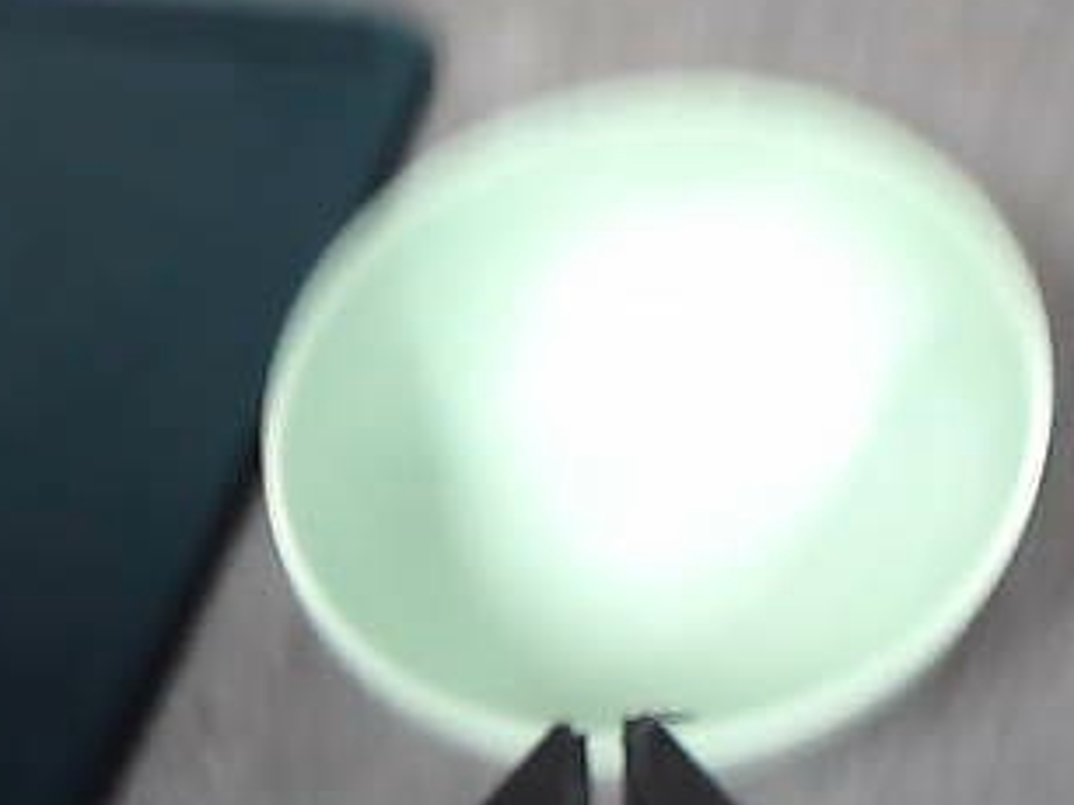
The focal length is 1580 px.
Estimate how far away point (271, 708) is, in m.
0.311
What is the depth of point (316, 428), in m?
0.290
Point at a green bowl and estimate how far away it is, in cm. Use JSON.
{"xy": [659, 400], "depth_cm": 33.8}
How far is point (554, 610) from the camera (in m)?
0.315
